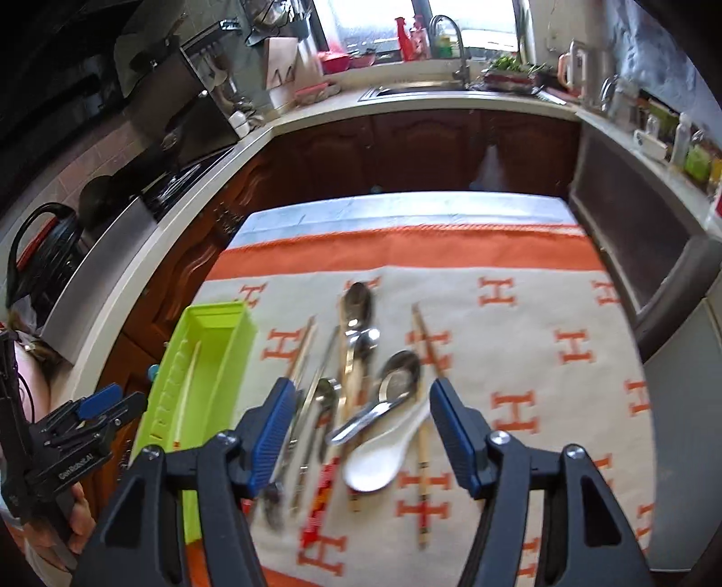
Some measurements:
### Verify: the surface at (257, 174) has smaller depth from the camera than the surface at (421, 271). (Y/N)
N.

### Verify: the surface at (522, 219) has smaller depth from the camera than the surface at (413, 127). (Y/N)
Y.

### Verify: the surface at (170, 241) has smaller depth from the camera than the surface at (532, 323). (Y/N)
N.

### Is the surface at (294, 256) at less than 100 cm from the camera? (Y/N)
Y.

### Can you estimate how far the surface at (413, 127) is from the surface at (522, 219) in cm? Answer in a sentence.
Between the surface at (522, 219) and the surface at (413, 127), the distance is 58.4 cm.

